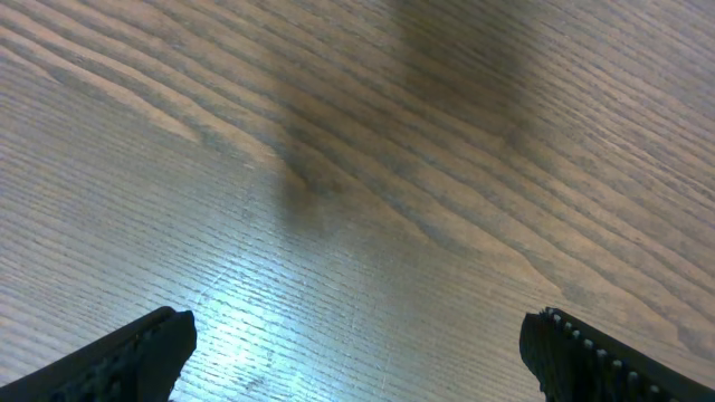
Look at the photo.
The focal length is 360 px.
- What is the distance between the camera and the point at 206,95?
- about 19.0 centimeters
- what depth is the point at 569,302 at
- about 21.3 centimeters
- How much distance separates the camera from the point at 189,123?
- about 19.0 centimeters
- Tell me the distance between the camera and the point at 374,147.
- about 20.0 centimeters
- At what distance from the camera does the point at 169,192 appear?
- about 19.0 centimeters
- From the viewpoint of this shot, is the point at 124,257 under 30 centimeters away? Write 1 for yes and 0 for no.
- 1
